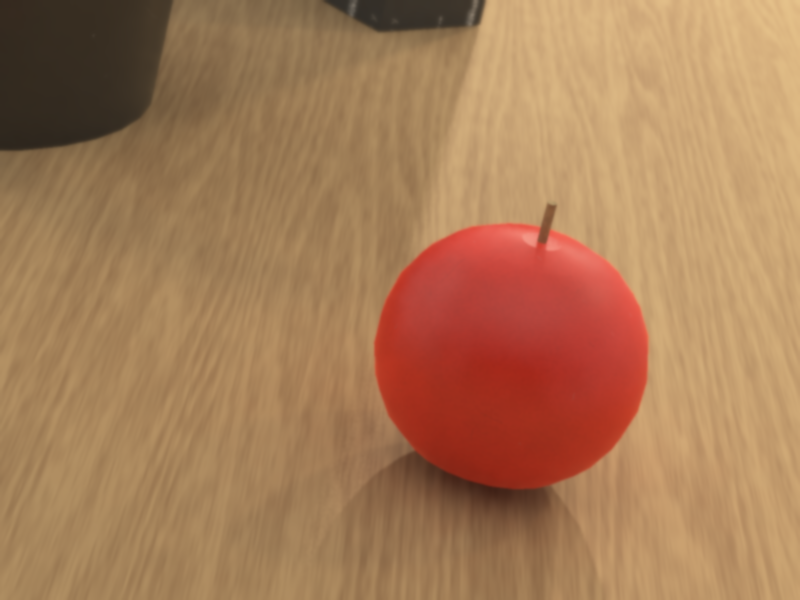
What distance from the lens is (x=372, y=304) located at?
0.619m

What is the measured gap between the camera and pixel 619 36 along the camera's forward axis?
35.96 inches

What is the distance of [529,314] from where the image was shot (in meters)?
0.504

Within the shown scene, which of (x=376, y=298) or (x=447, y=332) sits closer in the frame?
(x=447, y=332)

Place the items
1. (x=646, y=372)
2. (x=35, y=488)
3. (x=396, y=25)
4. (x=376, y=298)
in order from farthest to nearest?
(x=396, y=25)
(x=376, y=298)
(x=646, y=372)
(x=35, y=488)

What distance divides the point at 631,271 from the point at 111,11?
0.179m

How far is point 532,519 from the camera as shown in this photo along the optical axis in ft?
1.731

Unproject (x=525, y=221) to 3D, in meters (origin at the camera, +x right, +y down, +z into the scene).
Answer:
(0.040, -0.025, 0.702)

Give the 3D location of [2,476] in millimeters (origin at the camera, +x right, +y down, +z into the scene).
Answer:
(-89, 40, 492)

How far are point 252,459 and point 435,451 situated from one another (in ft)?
0.144

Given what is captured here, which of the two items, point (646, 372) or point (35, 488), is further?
point (646, 372)

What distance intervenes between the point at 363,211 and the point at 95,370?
0.154 metres

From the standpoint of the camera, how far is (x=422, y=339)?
1.674 feet

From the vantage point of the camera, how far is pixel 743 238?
0.731m

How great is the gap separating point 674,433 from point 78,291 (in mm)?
164

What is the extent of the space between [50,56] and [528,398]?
0.222 m

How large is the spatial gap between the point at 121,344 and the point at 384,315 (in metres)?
0.077

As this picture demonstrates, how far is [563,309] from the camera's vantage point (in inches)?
19.92

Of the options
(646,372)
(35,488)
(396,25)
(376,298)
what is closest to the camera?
(35,488)

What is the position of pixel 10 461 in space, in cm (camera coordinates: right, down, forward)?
(-8.8, 3.7, 49.8)

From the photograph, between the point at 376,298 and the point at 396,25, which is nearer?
the point at 376,298

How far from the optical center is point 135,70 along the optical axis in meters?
0.689

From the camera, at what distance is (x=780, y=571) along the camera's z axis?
531 millimetres
